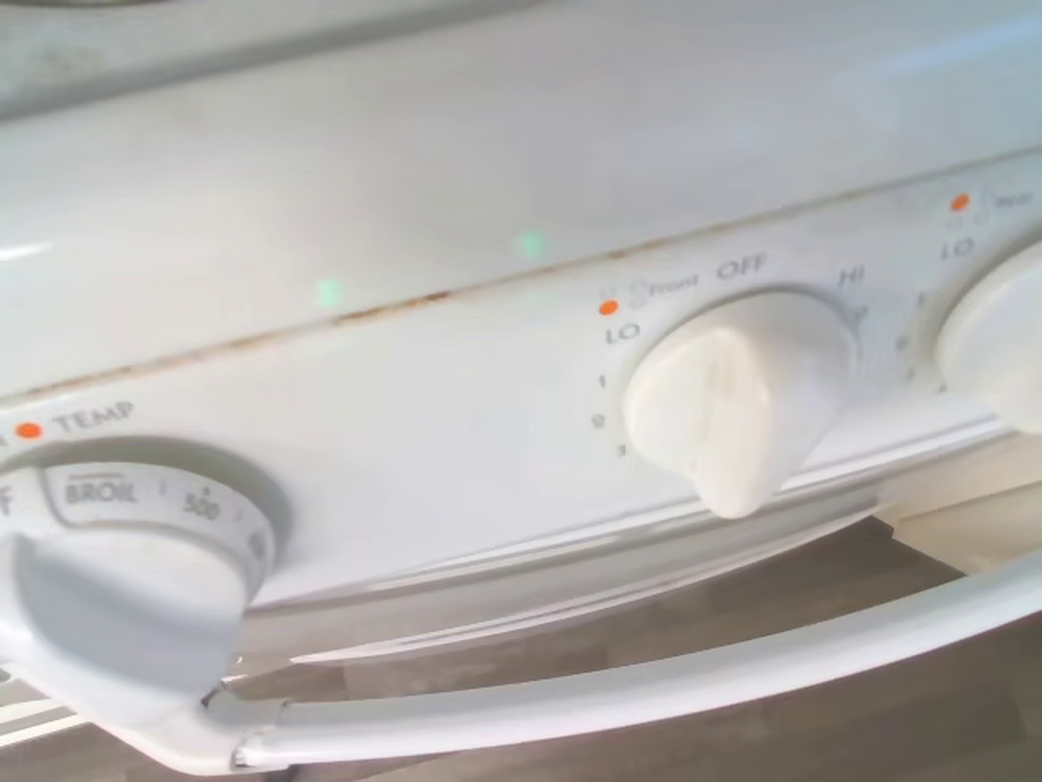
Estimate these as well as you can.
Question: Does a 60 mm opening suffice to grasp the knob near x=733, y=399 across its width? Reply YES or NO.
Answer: YES

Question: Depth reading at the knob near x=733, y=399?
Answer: 186 mm

